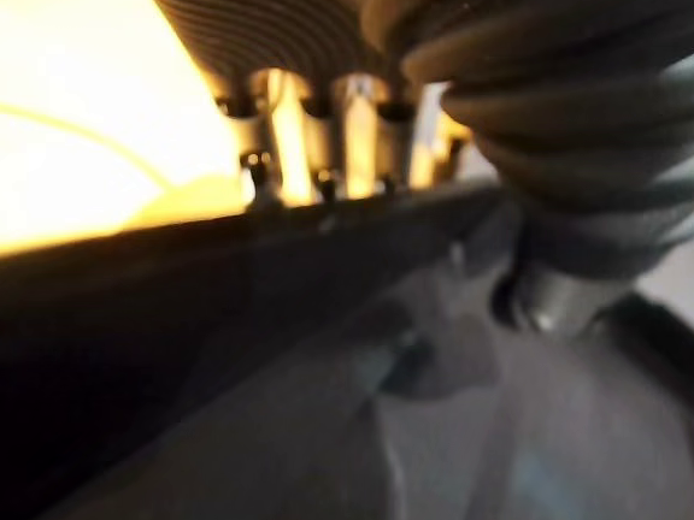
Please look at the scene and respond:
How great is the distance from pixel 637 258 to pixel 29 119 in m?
0.23

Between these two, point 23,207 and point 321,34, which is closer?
point 321,34

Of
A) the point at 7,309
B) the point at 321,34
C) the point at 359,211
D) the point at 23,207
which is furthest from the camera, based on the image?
the point at 23,207

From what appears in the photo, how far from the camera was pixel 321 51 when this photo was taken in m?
0.07

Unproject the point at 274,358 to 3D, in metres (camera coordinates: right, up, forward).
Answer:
(-0.012, -0.016, 0.061)

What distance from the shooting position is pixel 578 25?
4.3cm

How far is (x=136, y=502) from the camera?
42 mm

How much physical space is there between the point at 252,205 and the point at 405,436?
0.06 metres

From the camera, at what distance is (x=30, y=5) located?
16.0cm

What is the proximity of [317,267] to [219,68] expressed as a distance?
41 millimetres

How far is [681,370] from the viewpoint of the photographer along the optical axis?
128mm

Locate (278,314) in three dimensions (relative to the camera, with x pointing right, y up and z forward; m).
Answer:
(-0.012, -0.009, 0.063)

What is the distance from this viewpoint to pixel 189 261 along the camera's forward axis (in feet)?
0.18

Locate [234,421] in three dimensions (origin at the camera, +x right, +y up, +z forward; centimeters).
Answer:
(-1.6, -2.3, 5.2)

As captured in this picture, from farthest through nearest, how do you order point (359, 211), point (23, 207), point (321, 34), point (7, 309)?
point (23, 207), point (359, 211), point (321, 34), point (7, 309)

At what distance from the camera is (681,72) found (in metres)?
0.04

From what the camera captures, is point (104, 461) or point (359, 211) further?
point (359, 211)

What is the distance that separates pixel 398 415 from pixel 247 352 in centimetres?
3.5

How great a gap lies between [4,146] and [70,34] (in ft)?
0.20

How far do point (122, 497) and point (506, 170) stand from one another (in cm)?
7.1

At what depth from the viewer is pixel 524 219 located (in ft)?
0.23

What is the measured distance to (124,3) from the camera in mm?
182

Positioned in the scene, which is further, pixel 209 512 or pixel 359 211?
pixel 359 211
